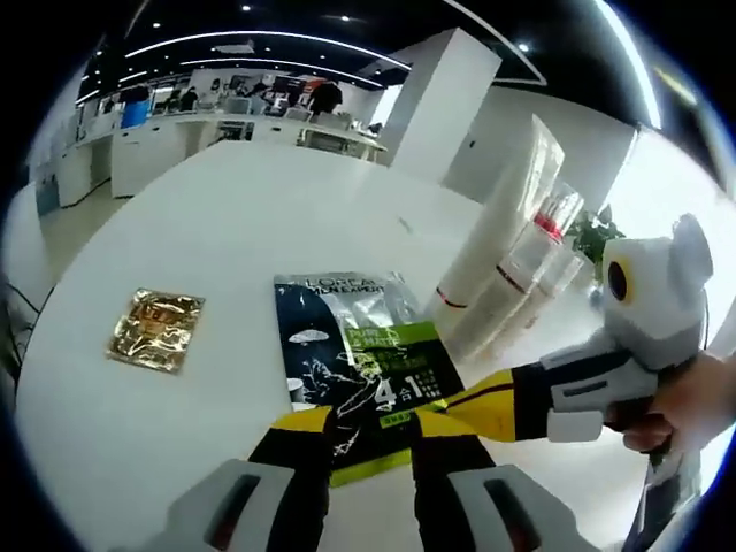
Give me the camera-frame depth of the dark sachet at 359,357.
It's about 14.9 cm away.
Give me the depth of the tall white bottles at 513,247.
It's about 13.6 cm away.
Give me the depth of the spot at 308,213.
It's about 28.5 cm away.
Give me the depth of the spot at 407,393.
It's about 14.1 cm away.
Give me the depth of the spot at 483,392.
It's about 11.1 cm away.
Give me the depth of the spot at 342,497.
It's about 8.6 cm away.
